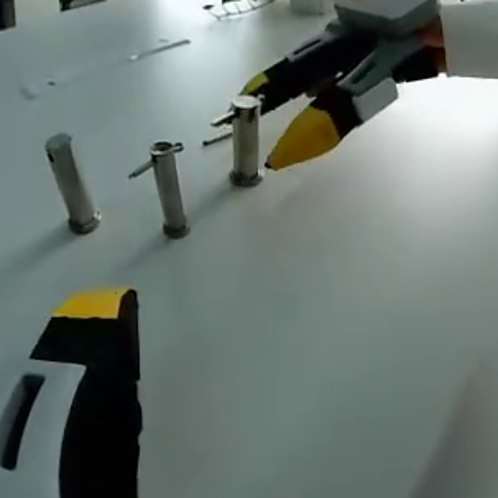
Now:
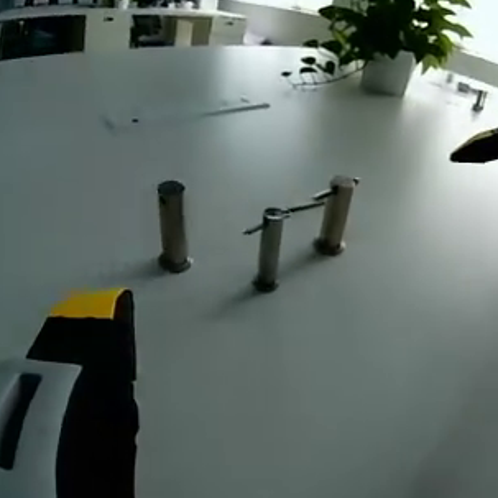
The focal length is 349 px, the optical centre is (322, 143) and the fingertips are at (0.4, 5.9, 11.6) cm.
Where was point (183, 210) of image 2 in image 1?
[76, 164]
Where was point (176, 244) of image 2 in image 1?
[78, 202]
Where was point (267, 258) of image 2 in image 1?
[168, 200]
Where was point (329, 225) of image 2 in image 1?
[241, 155]
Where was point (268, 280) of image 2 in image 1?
[177, 224]
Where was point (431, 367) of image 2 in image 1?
[372, 306]
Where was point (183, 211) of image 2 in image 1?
[75, 164]
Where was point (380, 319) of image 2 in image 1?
[307, 253]
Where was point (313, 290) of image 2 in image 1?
[229, 226]
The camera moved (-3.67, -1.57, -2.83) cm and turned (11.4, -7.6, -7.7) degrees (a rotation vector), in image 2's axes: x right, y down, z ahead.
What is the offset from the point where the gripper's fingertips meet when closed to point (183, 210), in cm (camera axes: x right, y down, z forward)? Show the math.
Same point in image 1: (76, 164)
Lens distortion: too large to triangulate
Depth by eye ≈ 21.7 cm
Right of the camera ≈ -9.3 cm
Down from the camera ≈ 4.5 cm
From the fingertips = (right, down, depth) − fingertips = (-9.3, 4.5, 21.7) − (0.4, 5.9, 11.6) = (-9.7, -1.4, 10.1) cm
Between the fingers? no
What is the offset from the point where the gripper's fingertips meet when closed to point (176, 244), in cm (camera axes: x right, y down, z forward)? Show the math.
Same point in image 1: (78, 202)
Lens distortion: too large to triangulate
Depth by eye ≈ 21.9 cm
Right of the camera ≈ -10.1 cm
Down from the camera ≈ 7.0 cm
From the fingertips = (right, down, depth) − fingertips = (-10.1, 7.0, 21.9) − (0.4, 5.9, 11.6) = (-10.5, 1.1, 10.3) cm
Between the fingers? no
